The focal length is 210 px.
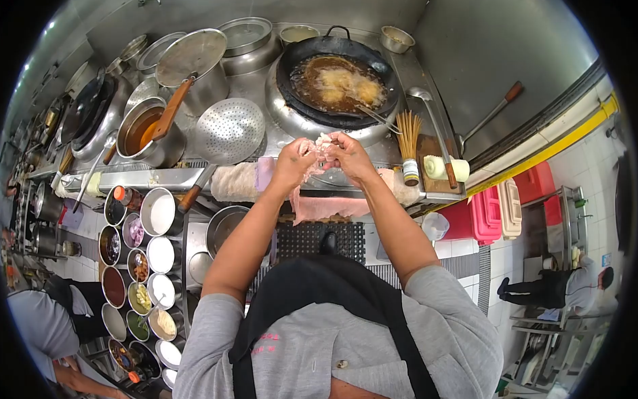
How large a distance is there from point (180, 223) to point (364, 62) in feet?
2.985

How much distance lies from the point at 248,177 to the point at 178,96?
324 millimetres

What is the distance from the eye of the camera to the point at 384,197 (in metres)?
0.400

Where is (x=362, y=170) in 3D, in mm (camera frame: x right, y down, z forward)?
(87, -58, 407)

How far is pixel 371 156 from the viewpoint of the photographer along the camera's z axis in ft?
2.383

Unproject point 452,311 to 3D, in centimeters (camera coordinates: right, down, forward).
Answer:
(17.7, 14.5, 20.3)

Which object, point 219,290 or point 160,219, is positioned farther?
point 160,219

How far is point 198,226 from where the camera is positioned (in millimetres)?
1086

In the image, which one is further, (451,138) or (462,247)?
(462,247)

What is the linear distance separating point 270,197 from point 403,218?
26.2 centimetres

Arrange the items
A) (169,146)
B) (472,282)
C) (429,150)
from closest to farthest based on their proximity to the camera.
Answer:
(169,146) < (429,150) < (472,282)

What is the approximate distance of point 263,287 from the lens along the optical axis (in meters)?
0.268

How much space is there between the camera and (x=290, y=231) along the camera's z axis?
4.362 ft

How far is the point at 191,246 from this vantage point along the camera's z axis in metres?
1.073

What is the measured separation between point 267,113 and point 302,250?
0.881 metres

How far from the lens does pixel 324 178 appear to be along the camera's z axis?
2.078 ft

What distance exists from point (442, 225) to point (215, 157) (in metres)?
1.134

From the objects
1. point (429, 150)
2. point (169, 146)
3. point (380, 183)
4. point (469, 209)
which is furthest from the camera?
point (469, 209)

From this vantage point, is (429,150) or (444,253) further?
(444,253)

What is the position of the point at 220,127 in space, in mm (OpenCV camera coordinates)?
(-356, -261, 663)

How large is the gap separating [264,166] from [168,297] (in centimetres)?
52.4

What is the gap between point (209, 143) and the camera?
64.2 centimetres

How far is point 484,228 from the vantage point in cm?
89.2
